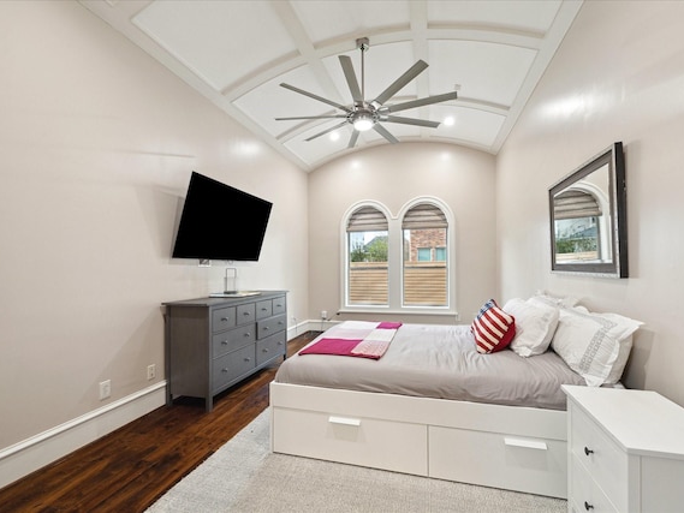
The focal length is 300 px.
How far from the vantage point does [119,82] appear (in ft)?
8.14

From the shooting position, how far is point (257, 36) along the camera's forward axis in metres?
2.75

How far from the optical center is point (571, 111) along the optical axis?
225 cm

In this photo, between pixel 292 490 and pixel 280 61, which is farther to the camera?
pixel 280 61

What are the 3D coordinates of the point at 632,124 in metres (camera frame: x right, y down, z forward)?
(1.57, -0.71, 1.57)

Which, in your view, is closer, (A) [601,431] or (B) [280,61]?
(A) [601,431]

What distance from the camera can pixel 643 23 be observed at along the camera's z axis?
1.50m

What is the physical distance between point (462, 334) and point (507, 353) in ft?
2.06

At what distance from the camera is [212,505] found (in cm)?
160

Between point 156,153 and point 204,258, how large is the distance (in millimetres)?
1066

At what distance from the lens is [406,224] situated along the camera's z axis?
5.25 m

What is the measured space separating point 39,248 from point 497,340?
305 centimetres

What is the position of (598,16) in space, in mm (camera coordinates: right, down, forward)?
(1673, -1567, 1906)

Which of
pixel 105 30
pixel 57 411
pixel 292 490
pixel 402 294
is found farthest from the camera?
pixel 402 294

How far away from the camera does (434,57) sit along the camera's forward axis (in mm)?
3014

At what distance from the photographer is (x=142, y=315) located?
261 cm

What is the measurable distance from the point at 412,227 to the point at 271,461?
413 cm

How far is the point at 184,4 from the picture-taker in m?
2.37

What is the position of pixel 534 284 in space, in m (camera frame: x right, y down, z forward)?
(2.02, 0.29, 3.09)

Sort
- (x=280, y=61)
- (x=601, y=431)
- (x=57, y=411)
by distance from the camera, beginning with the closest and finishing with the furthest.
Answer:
(x=601, y=431)
(x=57, y=411)
(x=280, y=61)

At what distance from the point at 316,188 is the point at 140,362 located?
400cm

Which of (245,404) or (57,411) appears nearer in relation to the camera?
(57,411)

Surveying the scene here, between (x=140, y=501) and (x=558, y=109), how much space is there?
395 centimetres
